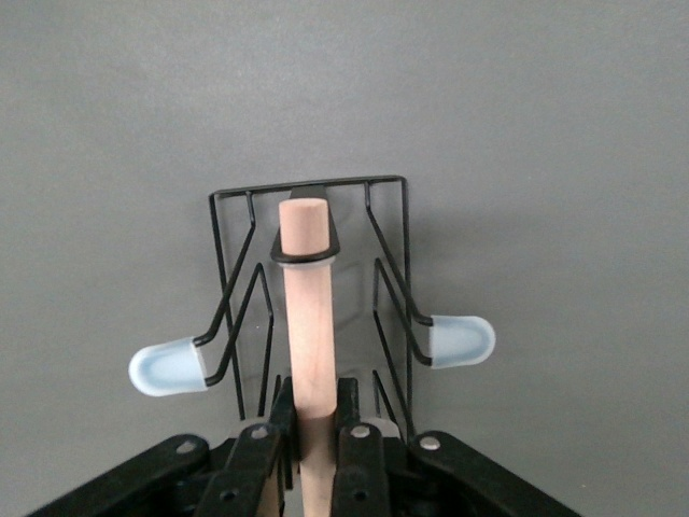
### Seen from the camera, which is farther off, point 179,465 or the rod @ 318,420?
That's the rod @ 318,420.

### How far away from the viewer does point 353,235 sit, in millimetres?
Roughly 296 millimetres.

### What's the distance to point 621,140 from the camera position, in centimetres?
Somewhere near 29.0 centimetres.

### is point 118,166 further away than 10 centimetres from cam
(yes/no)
yes

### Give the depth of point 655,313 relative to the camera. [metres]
0.324 metres.

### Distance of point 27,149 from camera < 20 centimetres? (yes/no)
no

